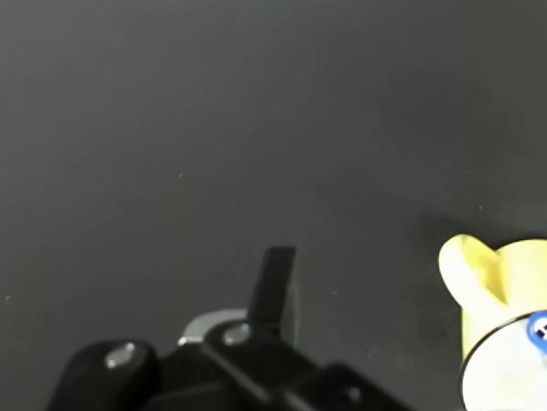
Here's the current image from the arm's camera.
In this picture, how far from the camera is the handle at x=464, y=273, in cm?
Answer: I'd say 31.8 centimeters.
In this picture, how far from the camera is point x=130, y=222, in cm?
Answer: I'd say 43.5 centimeters.
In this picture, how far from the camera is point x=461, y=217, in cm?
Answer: I'd say 38.0 centimeters.
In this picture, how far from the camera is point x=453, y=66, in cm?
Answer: I'd say 34.4 centimeters.
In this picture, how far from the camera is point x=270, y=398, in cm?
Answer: I'd say 9.6 centimeters.
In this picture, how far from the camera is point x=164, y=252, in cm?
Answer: I'd say 43.9 centimeters.
